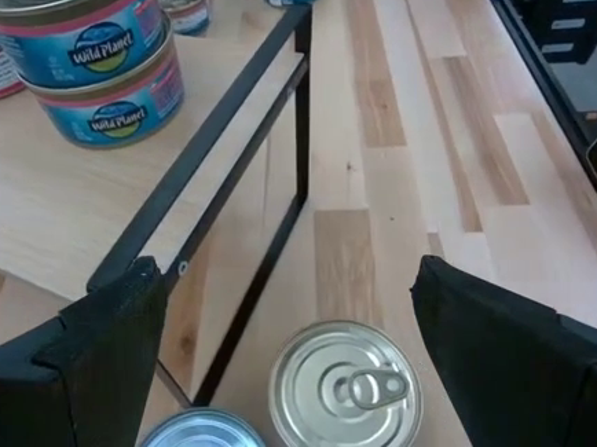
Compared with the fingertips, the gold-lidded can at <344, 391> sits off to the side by 4.5 cm right.
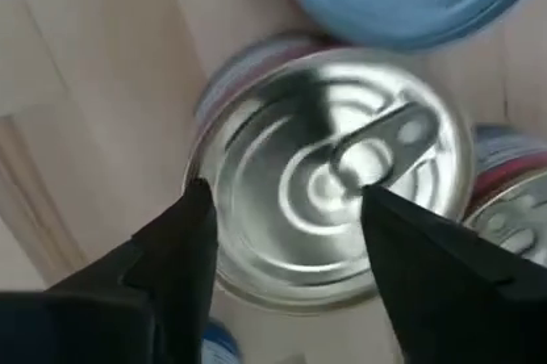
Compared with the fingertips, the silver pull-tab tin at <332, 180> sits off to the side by 1.3 cm right.
